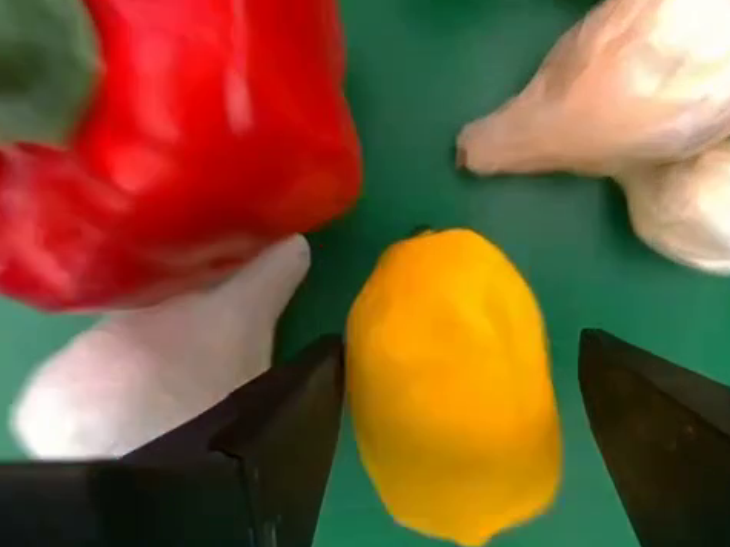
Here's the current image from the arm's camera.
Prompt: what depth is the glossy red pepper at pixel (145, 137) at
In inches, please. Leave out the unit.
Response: 2.4

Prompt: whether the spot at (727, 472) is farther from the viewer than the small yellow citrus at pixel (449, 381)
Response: No

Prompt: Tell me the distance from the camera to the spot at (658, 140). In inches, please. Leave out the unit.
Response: 3.7

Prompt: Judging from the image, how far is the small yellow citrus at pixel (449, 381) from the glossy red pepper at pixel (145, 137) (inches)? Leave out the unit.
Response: 2.5

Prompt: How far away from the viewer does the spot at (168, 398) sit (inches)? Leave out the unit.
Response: 3.9

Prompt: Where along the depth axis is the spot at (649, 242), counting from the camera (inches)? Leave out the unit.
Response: 4.5

